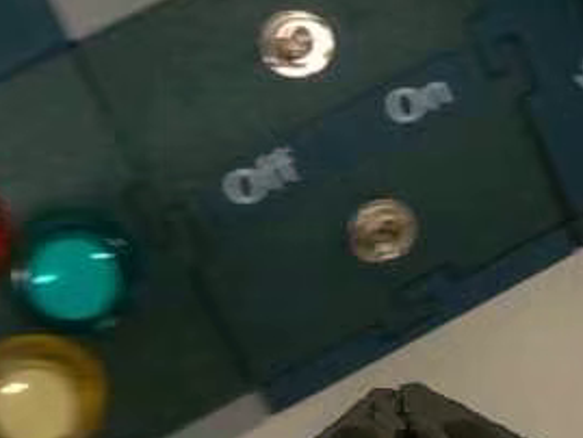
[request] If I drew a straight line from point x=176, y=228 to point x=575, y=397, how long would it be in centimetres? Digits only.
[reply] 20.0
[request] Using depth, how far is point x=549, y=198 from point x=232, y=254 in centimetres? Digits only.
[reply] 8.9
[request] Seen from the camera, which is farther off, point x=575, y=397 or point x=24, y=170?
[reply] point x=575, y=397
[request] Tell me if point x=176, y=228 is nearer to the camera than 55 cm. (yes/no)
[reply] Yes
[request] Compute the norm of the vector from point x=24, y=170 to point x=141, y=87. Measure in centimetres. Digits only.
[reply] 3.5
